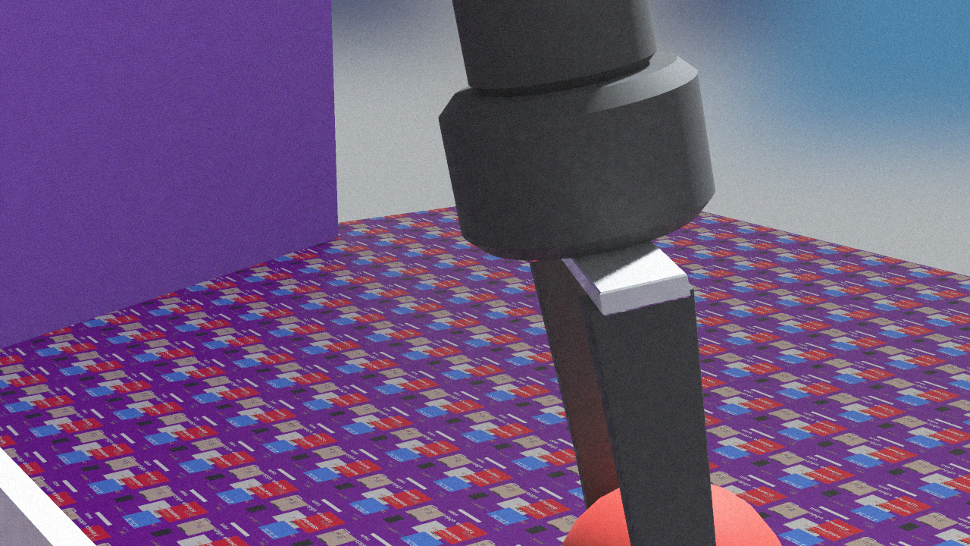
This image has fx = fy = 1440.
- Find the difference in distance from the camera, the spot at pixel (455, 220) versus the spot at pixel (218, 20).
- About 3.6 feet.
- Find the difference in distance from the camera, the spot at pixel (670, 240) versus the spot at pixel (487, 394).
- About 5.9 feet.
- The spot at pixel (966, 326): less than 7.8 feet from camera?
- No.
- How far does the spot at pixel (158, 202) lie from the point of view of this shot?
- About 15.9 feet.
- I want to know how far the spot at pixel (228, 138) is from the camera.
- About 16.8 feet.
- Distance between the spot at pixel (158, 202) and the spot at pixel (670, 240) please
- About 6.6 feet.
